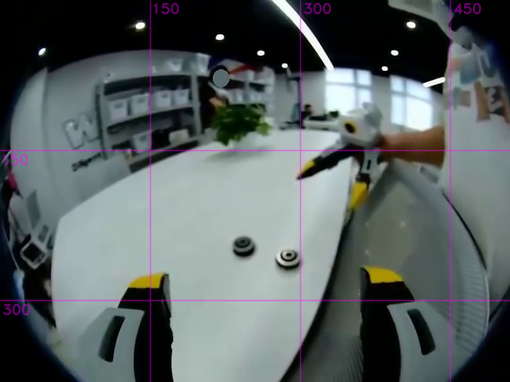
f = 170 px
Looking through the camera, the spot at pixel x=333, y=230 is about thirty-five centimetres away.
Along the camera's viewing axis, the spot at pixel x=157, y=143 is one hundred ninety-seven centimetres out.
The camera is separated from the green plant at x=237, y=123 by eighty-four centimetres.
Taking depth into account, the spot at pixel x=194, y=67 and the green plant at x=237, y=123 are two hundred eighteen centimetres apart.
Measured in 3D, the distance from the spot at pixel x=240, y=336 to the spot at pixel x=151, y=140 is two hundred forty-six centimetres.
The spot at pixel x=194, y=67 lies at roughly one hundred ninety-five centimetres from the camera.
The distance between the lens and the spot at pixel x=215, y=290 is twenty-four centimetres.
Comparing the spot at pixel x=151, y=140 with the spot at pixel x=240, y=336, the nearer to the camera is the spot at pixel x=240, y=336.
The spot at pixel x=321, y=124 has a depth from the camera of two hundred eighty-four centimetres.
